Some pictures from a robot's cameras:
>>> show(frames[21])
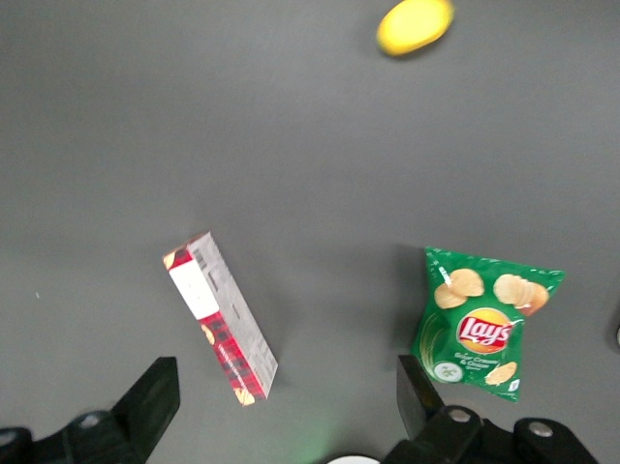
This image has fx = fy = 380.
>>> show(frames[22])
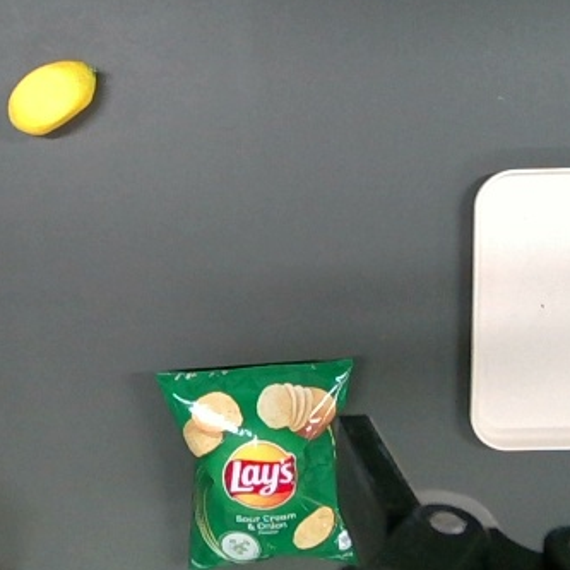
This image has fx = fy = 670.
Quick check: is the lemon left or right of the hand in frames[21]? Right
